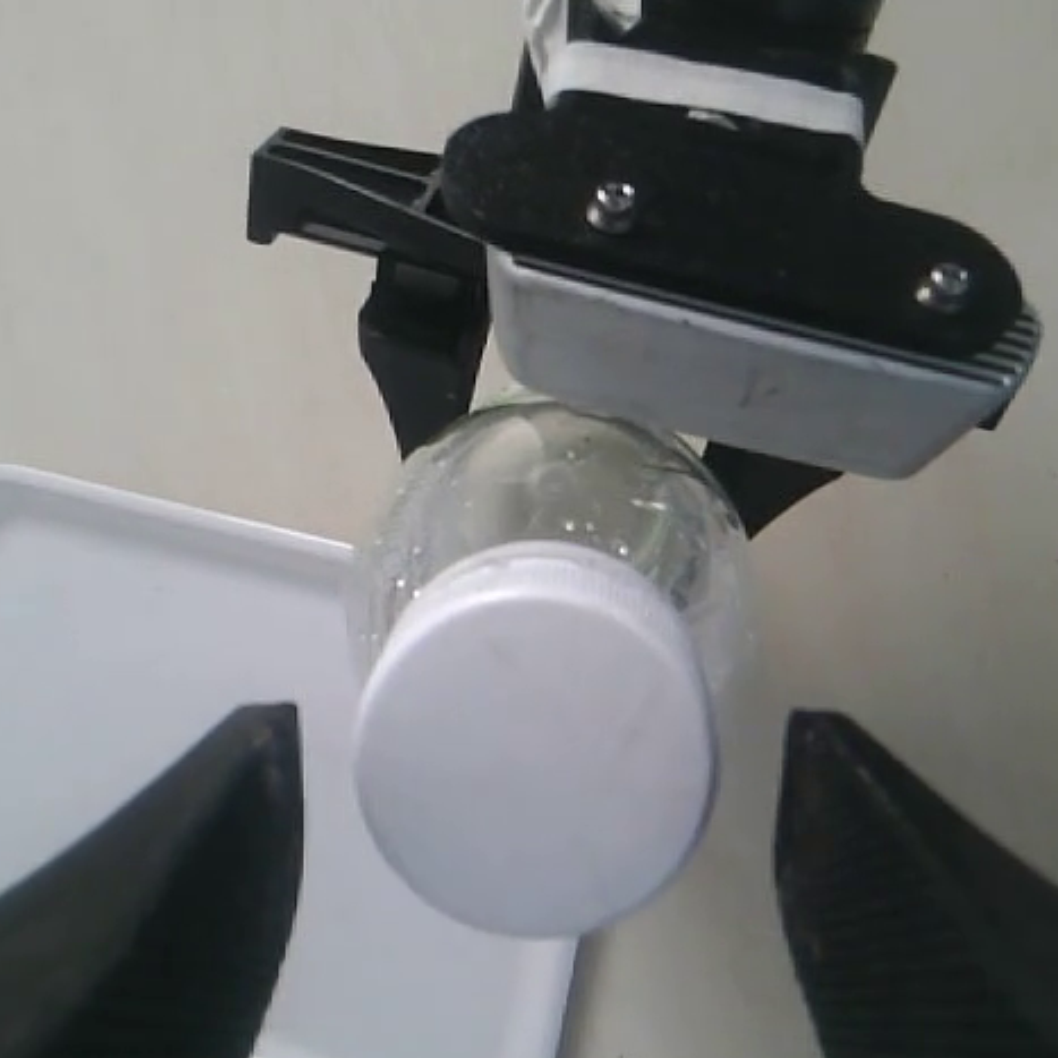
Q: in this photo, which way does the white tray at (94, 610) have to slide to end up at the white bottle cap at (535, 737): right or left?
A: right
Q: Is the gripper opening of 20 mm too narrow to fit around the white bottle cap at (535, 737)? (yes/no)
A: yes
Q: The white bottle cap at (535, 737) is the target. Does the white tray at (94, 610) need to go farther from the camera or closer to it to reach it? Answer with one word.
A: closer
